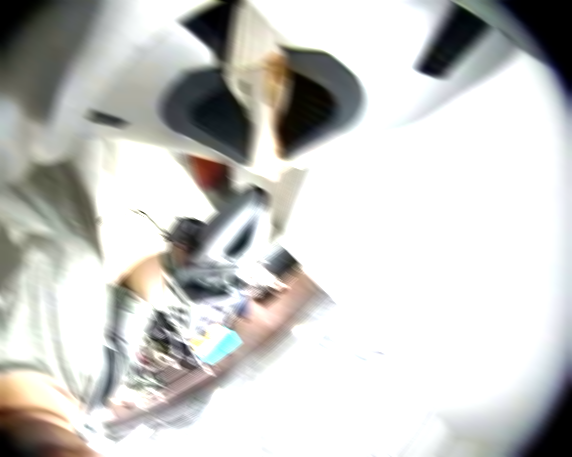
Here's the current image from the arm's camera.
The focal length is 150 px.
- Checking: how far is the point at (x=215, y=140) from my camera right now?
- 0.06 metres
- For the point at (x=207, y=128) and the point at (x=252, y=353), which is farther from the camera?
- the point at (x=252, y=353)
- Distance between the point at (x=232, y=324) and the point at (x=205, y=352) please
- 1.19 metres
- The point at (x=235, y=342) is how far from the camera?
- 3.49 metres
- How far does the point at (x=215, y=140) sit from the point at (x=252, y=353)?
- 5.25 metres
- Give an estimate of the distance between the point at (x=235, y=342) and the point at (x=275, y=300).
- 1.80 metres
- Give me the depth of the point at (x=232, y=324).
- 3.83 metres
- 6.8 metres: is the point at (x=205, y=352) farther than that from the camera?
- no
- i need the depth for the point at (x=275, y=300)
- 4.48 metres
